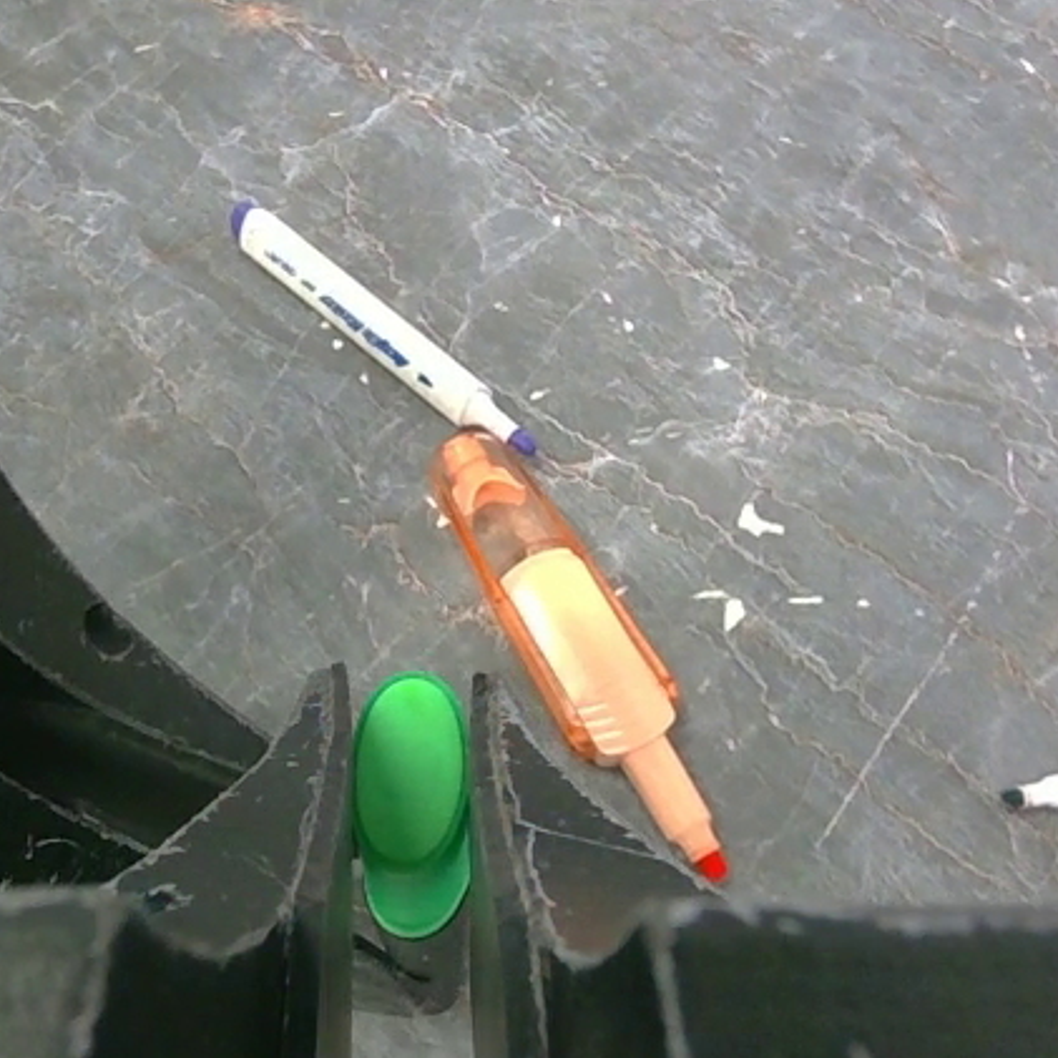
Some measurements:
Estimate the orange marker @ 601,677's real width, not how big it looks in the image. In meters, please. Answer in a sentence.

The width across the orange marker @ 601,677 works out to 0.024 m.

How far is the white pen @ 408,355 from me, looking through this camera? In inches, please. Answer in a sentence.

The estimated depth of the white pen @ 408,355 from the camera is 10.3 in.

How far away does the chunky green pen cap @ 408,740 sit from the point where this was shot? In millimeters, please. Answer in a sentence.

Along the camera's viewing axis, the chunky green pen cap @ 408,740 is 147 mm out.

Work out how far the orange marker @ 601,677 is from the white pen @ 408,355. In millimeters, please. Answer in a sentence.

The estimated distance from the white pen @ 408,355 to the orange marker @ 601,677 is 92 mm.

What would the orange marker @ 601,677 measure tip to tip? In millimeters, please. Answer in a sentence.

At its longest, the orange marker @ 601,677 measures roughly 111 mm.

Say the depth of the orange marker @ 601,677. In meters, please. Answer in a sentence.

Relative to the camera, the orange marker @ 601,677 sits at a depth of 0.224 m.

